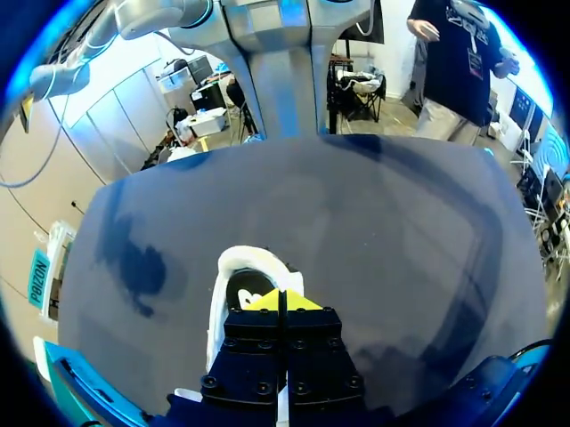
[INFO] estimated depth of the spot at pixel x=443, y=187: 0.291 metres
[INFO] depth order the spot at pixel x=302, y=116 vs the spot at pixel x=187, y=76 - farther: the spot at pixel x=187, y=76
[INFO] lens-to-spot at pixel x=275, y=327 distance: 0.071 metres
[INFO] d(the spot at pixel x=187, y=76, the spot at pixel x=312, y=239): 2.838 metres
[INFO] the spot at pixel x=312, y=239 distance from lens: 0.280 metres
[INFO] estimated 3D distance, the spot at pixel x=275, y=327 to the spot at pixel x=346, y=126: 2.104 metres
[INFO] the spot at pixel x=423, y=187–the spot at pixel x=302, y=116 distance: 0.544 metres
